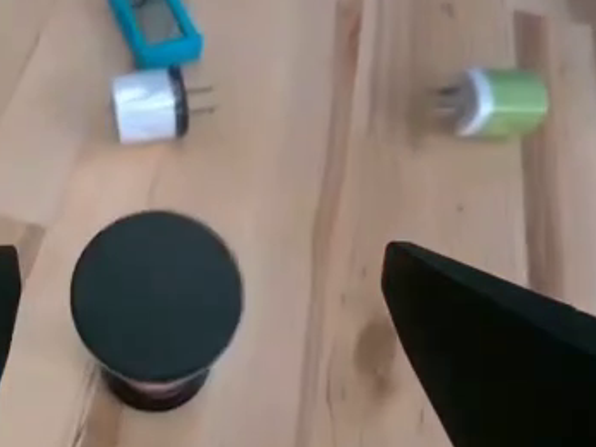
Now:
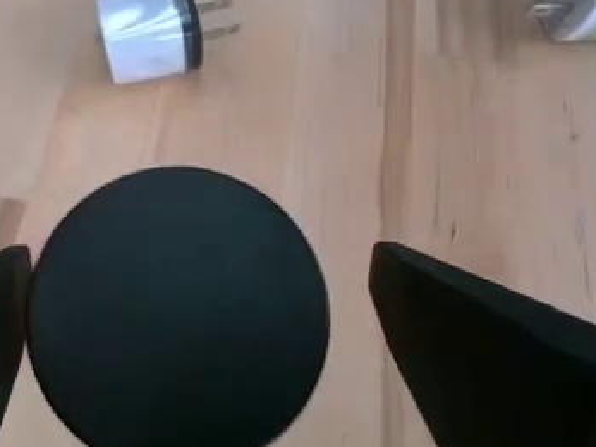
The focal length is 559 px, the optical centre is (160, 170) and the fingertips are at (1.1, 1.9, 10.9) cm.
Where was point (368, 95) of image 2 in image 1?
[311, 165]
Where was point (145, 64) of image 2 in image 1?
[145, 130]
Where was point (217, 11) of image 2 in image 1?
[201, 94]
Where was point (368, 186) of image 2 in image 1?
[304, 233]
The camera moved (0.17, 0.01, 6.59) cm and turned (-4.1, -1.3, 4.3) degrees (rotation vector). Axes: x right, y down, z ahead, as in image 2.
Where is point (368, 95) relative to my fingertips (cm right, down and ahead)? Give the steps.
In image 1: (311, 165)
Lens distortion: small
Without the rotation = (311, 165) rotated by (4.1, 1.3, -4.3) degrees = (323, 113)
Parallax in x = 323 - 368 = -45 px
Pixels from centre = 323 - 160 = 163 px
Depth = (focal length × move right - pixels from centre × move ahead) / parallax = (559 × 0.17 - 163 × 6.59) / (-45) = (95.03 - 1074.17) / (-45) = -979.14 / (-45) = 21.8 cm
Right of the camera = (x - centre x) × depth / focal length = (368 - 160) × 21.8 / 559 = 8.1 cm
Down from the camera = (y - centre y) × depth / focal length = (95 - 170) × 21.8 / 559 = -2.9 cm
Offset = (right, down, depth) - fingertips = (8.1, -2.9, 21.8) - (1.1, 1.9, 10.9) = (7.0, -4.8, 10.9) cm
Between the fingers? no
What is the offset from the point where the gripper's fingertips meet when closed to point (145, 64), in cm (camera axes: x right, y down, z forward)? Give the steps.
In image 1: (145, 130)
Lens distortion: small
Without the rotation = (145, 130) rotated by (4.1, 1.3, -4.3) degrees = (153, 90)
Parallax in y = 90 - 64 = 26 px
Pixels from centre = 90 - 170 = -80 px
Depth = (focal length × move down - pixels from centre × move ahead) / parallax = (559 × 0.01 - (-80) × 6.59) / 26 = (5.59 - (-527.2)) / 26 = 532.79 / 26 = 20.5 cm
Right of the camera = (x - centre x) × depth / focal length = (145 - 160) × 20.5 / 559 = -0.6 cm
Down from the camera = (y - centre y) × depth / focal length = (64 - 170) × 20.5 / 559 = -3.9 cm
Offset = (right, down, depth) - fingertips = (-0.6, -3.9, 20.5) - (1.1, 1.9, 10.9) = (-1.7, -5.8, 9.6) cm
Between the fingers? no
